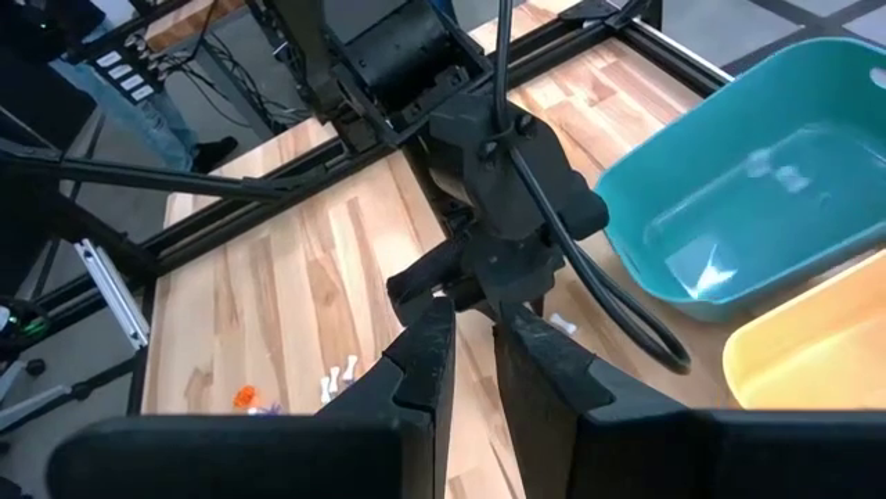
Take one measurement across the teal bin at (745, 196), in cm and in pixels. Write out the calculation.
Real span ≈ 16.2 cm
Opposite edges: (720, 90), (811, 274)
Span in pixels = √((811 − 720)² + (274 − 90)²) = 205 px
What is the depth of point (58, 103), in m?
3.289
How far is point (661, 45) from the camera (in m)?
0.539
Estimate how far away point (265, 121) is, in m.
1.613
